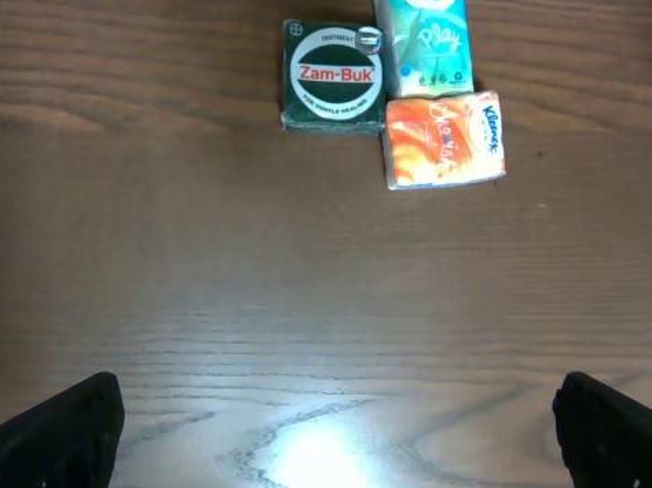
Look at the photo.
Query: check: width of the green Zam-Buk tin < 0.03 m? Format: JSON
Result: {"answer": false}
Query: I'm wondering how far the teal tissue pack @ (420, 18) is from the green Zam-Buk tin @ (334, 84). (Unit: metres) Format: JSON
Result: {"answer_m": 0.065}
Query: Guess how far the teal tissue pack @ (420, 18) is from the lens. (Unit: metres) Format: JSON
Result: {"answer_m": 0.268}
